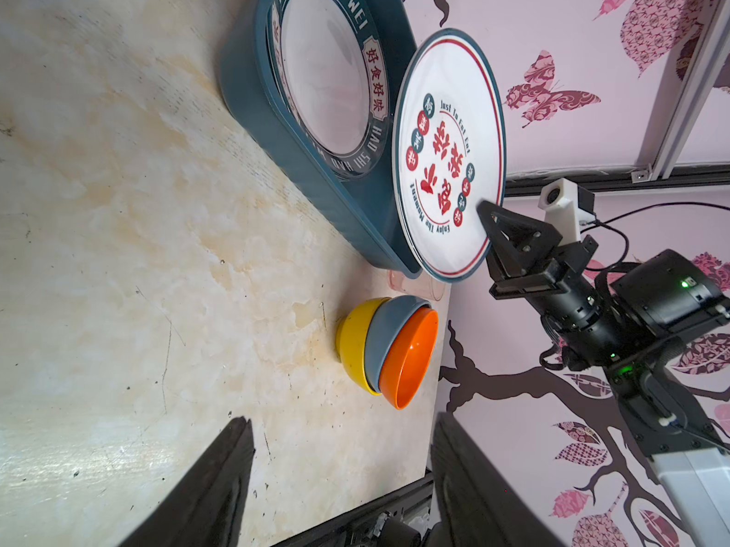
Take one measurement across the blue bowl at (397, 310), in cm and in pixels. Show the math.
True size ≈ 9.5 cm
Edges: (365, 372), (411, 295)
Size in the image = √((411 - 365)² + (372 - 295)²) = 90 px
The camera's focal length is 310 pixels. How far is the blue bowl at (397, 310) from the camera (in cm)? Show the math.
Distance = focal length · true size / size in the image = 310 · 9.5 / 90 = 32.7 cm
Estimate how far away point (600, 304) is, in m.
0.314
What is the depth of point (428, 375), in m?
0.701
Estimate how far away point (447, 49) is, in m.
0.254
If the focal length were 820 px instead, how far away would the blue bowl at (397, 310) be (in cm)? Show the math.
Distance = focal length · true size / size in the image = 820 · 9.5 / 90 = 86.6 cm
